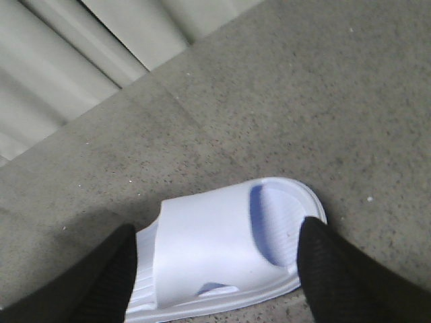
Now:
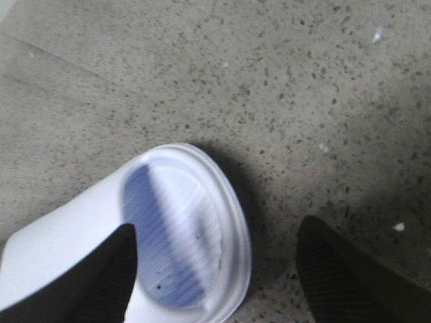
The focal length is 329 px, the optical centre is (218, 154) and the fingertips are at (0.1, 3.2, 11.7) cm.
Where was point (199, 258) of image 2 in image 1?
[287, 246]
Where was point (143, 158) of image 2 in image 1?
[263, 180]
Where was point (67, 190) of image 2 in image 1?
[184, 191]
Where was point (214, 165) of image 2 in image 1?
[313, 195]
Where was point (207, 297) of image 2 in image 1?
[290, 266]
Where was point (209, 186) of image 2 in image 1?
[307, 206]
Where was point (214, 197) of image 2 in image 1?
[310, 213]
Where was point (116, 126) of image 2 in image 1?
[235, 159]
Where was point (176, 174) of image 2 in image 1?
[283, 195]
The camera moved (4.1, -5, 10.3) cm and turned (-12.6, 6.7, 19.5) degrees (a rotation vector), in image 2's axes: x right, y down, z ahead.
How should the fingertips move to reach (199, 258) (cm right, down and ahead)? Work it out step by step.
In image 1: (287, 246)
Lens distortion: small
Without the rotation = (287, 246) rotated by (12.6, -6.7, -19.5) degrees = (260, 151)
Shift in y = 151 - 258 = -107 px
Pixels from centre = 151 - 154 = -3 px
Depth = (focal length * move down - pixels from centre * move ahead) / shift = (329 * (-5) - (-3) * 10.3) / (-107) = (-1645 - (-30.9)) / (-107) = -1614.1 / (-107) = 15.1 cm
Right of the camera = (x - centre x) * depth / focal length = (199 - 218) * 15.1 / 329 = -0.9 cm
Down from the camera = (y - centre y) * depth / focal length = (258 - 154) * 15.1 / 329 = 4.8 cm
Offset = (right, down, depth) - fingertips = (-0.9, 4.8, 15.1) - (0.1, 3.2, 11.7) = (-1.0, 1.6, 3.4) cm
Between the fingers? no
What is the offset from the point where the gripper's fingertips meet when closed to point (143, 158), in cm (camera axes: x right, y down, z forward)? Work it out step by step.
In image 1: (263, 180)
Lens distortion: small
Without the rotation = (263, 180) rotated by (12.6, -6.7, -19.5) degrees = (219, 99)
Shift in x = 219 - 143 = 76 px
Pixels from centre = 219 - 218 = 1 px
Depth = (focal length * move right - pixels from centre * move ahead) / shift = (329 * 4.1 - 1 * 10.3) / 76 = (1348.9 - 10.3) / 76 = 1338.6 / 76 = 17.6 cm
Right of the camera = (x - centre x) * depth / focal length = (143 - 218) * 17.6 / 329 = -4.0 cm
Down from the camera = (y - centre y) * depth / focal length = (158 - 154) * 17.6 / 329 = 0.2 cm
Offset = (right, down, depth) - fingertips = (-4.0, 0.2, 17.6) - (0.1, 3.2, 11.7) = (-4.1, -3.0, 5.9) cm
Between the fingers? no
